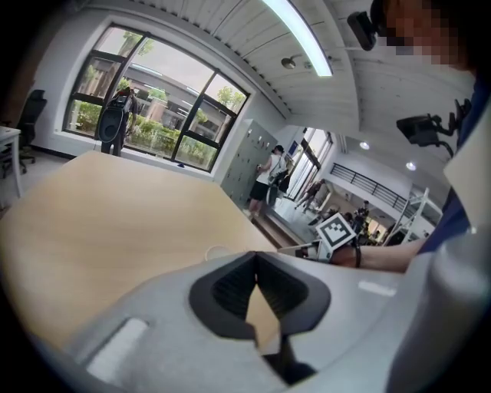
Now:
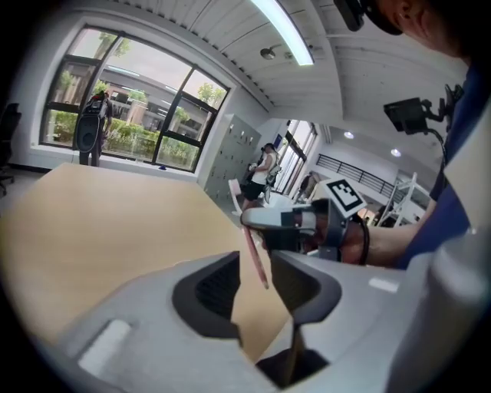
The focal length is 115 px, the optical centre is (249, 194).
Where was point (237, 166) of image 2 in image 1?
[252, 170]
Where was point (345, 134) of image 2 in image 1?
[361, 145]
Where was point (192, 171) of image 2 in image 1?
[209, 171]
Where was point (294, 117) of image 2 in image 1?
[310, 125]
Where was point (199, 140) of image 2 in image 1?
[216, 141]
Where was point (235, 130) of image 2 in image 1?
[253, 134]
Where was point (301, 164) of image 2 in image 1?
[315, 172]
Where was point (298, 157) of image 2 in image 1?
[313, 165]
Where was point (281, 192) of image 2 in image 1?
[293, 198]
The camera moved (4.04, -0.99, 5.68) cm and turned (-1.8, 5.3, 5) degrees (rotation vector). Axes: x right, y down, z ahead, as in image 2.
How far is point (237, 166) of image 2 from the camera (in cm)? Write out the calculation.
In image 1: (252, 170)
Lens distortion: small
Without the rotation = (252, 170) rotated by (1.8, -5.3, -5) degrees = (239, 166)
Shift in x = 239 − 237 = 2 px, too small to triangulate
Depth ≈ 242.2 cm
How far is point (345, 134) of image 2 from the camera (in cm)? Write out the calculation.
In image 1: (361, 145)
Lens distortion: too large to triangulate
Depth ≈ 467.9 cm
